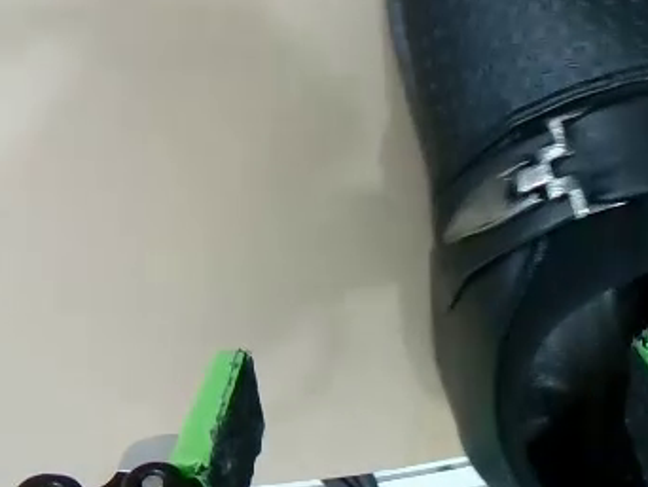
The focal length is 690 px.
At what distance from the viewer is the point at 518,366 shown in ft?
0.493

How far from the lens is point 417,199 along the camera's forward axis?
215 mm

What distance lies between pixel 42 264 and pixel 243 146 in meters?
0.075

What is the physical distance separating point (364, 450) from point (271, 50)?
15.5 centimetres

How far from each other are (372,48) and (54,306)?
0.130m

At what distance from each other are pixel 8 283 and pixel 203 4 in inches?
4.27

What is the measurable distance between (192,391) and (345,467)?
7.0 cm

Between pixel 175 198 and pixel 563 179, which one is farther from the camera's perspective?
pixel 175 198

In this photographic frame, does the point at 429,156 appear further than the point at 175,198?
No

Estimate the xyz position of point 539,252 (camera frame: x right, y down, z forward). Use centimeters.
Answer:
(4.5, 0.2, 14.0)

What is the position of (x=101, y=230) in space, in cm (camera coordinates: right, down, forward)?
(-6.9, -0.3, 20.4)

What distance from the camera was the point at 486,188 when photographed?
14.9cm

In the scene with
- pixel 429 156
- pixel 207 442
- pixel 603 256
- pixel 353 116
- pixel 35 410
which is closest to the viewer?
pixel 207 442

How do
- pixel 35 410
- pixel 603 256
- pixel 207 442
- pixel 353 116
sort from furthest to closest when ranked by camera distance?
pixel 35 410 → pixel 353 116 → pixel 603 256 → pixel 207 442

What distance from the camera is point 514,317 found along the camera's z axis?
14.6 centimetres

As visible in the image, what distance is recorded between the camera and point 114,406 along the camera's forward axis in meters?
0.233

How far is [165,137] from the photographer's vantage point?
194mm

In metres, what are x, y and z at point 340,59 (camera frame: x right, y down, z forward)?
(0.004, -0.053, 0.192)

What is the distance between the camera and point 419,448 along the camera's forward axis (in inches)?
10.35

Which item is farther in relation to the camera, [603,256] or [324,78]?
[324,78]

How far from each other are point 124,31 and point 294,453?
0.163 metres

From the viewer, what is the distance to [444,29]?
0.529 feet

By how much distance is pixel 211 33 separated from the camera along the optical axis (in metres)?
0.183
